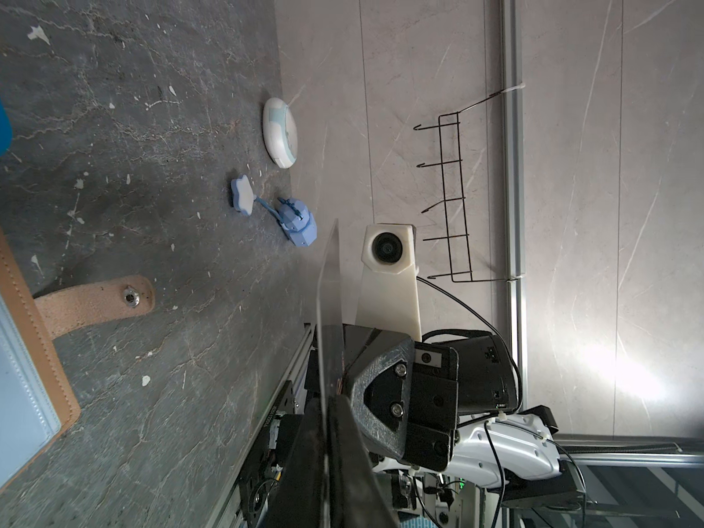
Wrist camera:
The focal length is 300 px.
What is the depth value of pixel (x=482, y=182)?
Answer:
0.659 m.
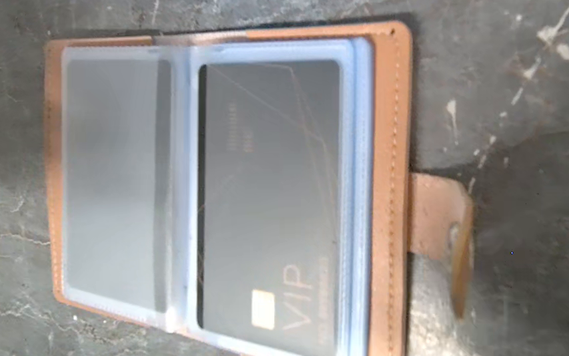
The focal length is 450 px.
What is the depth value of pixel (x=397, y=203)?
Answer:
0.126 m.
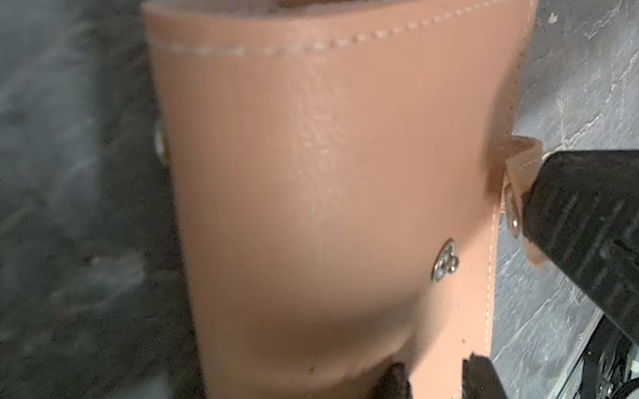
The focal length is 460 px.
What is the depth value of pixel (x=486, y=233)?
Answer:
0.101 m.
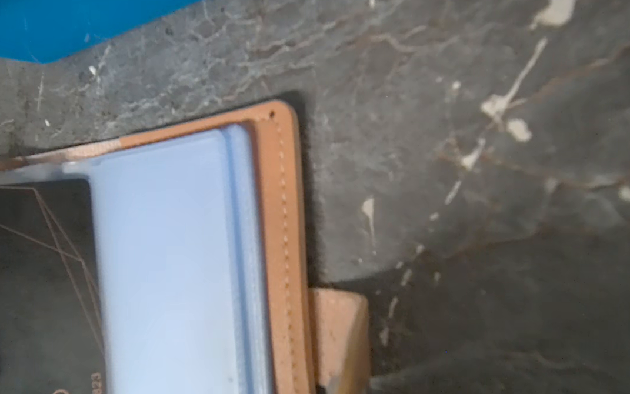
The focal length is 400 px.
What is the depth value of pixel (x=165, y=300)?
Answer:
0.103 m.
